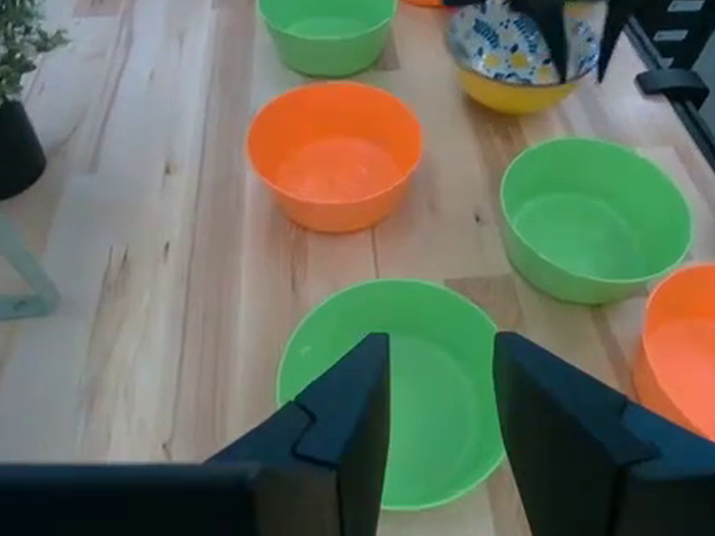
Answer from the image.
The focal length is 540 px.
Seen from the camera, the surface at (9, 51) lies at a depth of 29.1 cm.
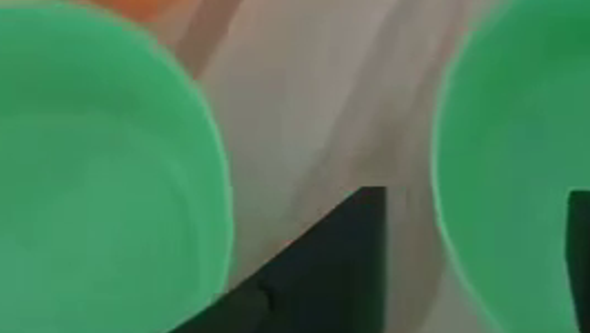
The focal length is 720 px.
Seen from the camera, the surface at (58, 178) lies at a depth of 21.9 cm.
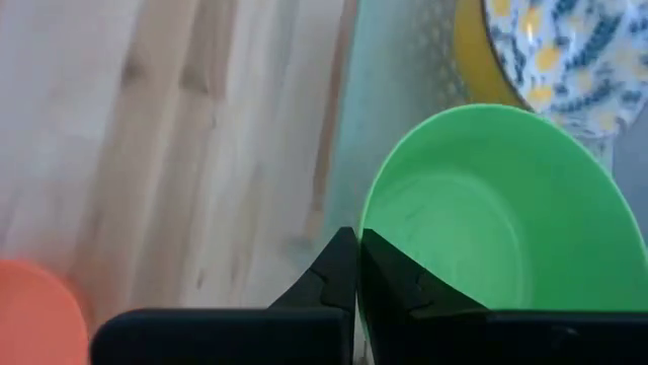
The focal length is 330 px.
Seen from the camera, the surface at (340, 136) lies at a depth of 18.2 cm.
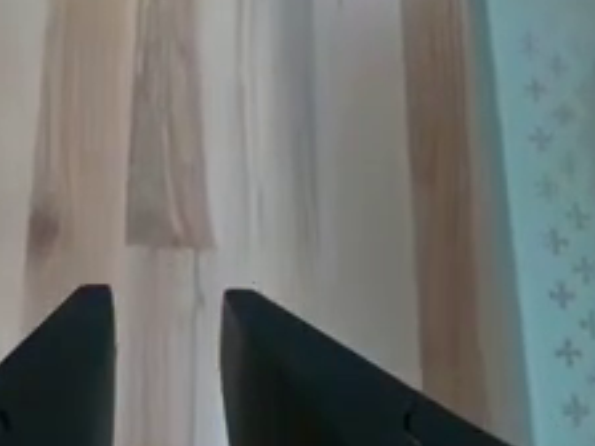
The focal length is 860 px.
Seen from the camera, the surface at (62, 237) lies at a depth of 37.6 cm.
